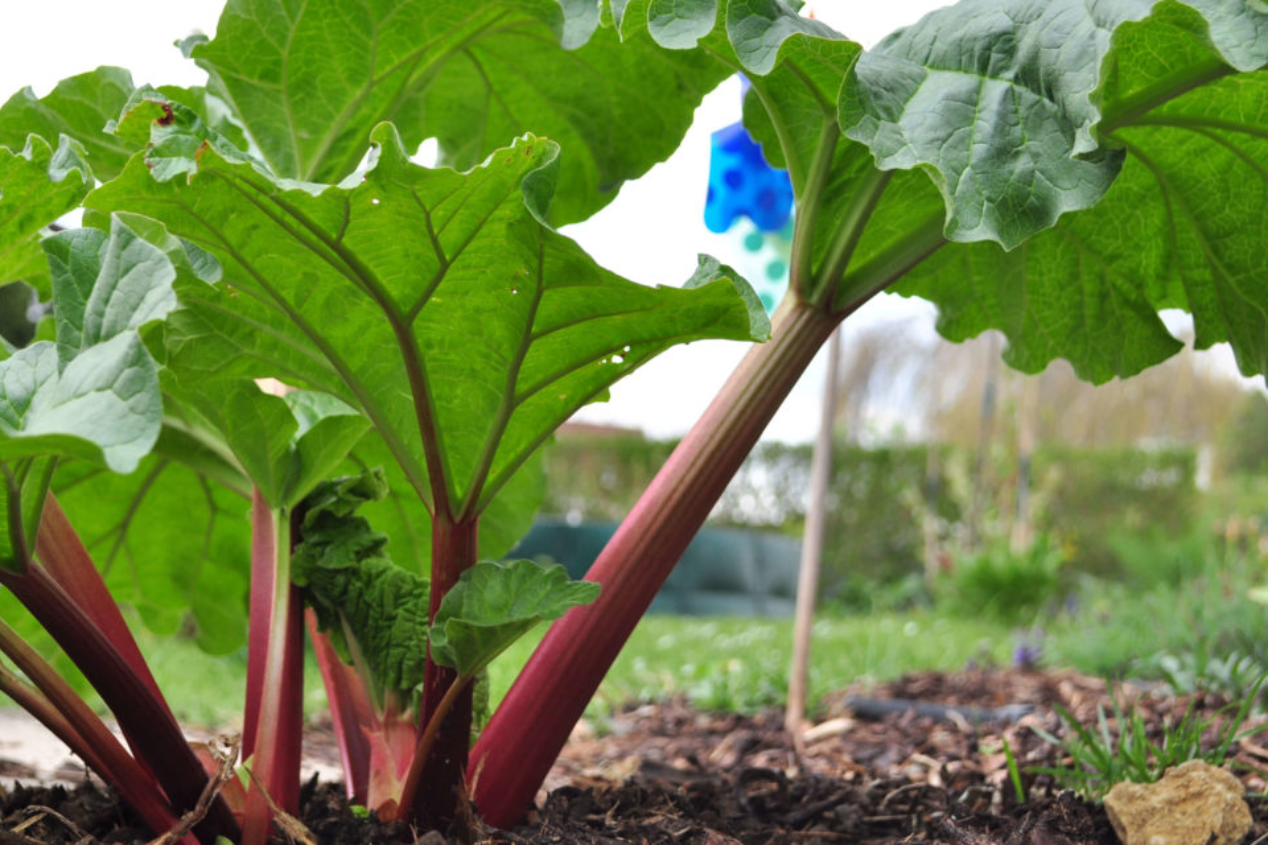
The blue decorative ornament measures 0.108m across.
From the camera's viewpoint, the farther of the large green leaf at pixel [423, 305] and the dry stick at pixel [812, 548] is the dry stick.
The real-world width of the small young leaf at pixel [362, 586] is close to 0.048m.
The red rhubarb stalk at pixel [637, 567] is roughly 0.027m across.
